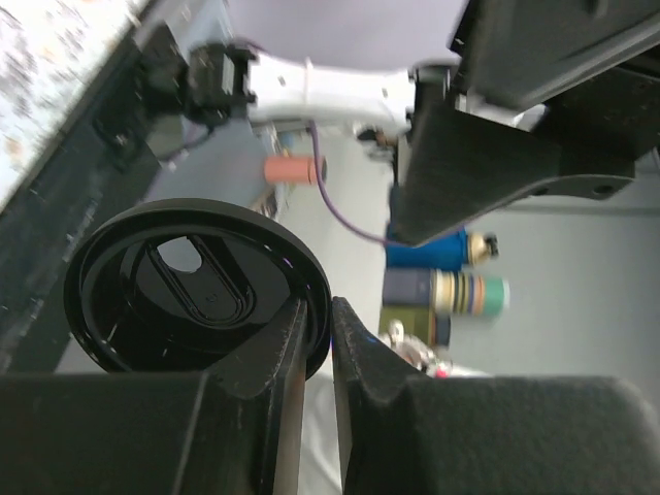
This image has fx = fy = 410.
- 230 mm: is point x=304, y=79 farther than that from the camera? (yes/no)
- Yes.
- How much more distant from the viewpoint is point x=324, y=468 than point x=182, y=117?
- 547 mm.
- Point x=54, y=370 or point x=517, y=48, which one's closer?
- Point x=517, y=48.
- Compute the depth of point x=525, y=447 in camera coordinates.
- 30 mm.
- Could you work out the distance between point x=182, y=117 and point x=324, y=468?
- 993 mm.
